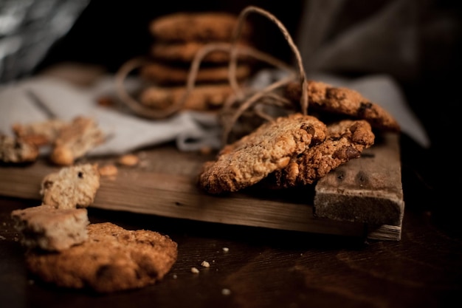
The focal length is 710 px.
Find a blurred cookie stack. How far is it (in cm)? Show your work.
Pixel: (182, 55)
Endpoints: (142, 103), (237, 21)
Size in the image = sqrt((237 - 142)^2 + (103 - 21)^2) = 125 px
Physical size: about 9.1 cm
Depth = focal length * physical size / size in the image = 710 * 9.1 / 125 = 51.7 cm
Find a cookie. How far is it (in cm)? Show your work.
Pixel: (107, 261)
Endpoints: (27, 268), (176, 252)
Size in the image = sqrt((176 - 27)^2 + (268 - 252)^2) = 150 px
Physical size: about 6.8 cm
Depth = focal length * physical size / size in the image = 710 * 6.8 / 150 = 32.2 cm
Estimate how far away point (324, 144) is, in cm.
35.7
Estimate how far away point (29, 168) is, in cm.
42.1
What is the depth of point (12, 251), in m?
0.355
